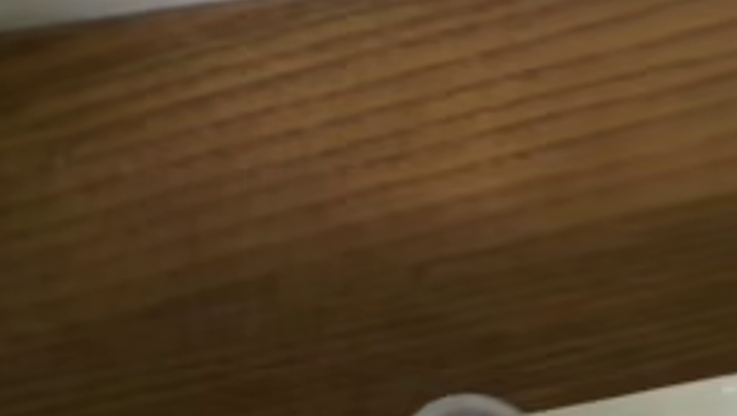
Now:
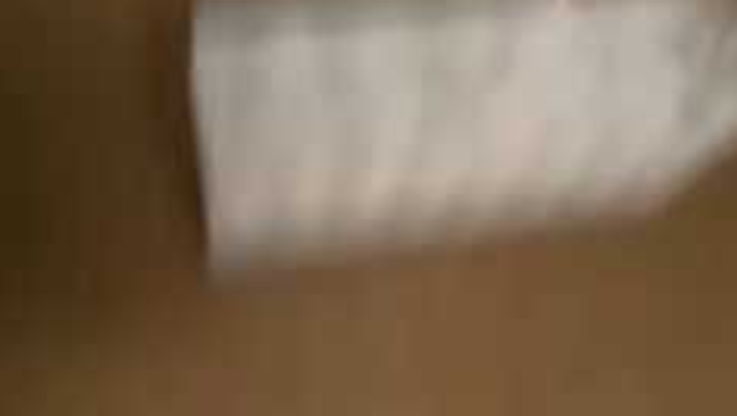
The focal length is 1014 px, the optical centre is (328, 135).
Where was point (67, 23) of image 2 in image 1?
[8, 366]
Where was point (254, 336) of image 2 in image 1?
out of view
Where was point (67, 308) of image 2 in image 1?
out of view
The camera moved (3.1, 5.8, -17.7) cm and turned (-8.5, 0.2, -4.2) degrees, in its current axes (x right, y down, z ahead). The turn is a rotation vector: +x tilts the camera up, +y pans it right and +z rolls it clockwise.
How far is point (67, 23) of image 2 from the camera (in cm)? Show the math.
In image 1: (8, 366)
Lens distortion: small
With the camera's turn undone = (8, 366) rotated by (8.5, -0.2, 4.2) degrees = (0, 189)
Shift in y = 189 - 23 = 166 px
Pixels from centre = 189 - 135 = 54 px
Depth = (focal length * move down - pixels from centre * move ahead) / shift = (1014 * 5.8 - 54 * (-17.7)) / 166 = (5881.2 - (-955.8)) / 166 = 6837 / 166 = 41.2 cm
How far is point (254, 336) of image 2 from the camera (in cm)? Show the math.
In image 1: out of view, so can't triangulate
Depth by eye: about 37.0 cm
